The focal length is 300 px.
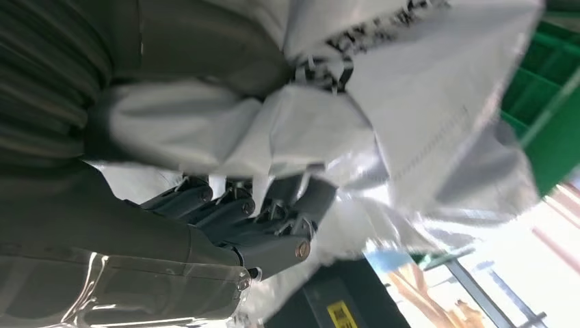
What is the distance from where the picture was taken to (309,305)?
30.2cm

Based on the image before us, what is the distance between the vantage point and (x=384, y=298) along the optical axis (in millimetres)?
315

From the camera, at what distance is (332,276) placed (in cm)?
32.9

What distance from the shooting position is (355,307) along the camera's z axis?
30.6 centimetres

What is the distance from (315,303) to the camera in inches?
12.02

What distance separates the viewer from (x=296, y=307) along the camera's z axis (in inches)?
11.80
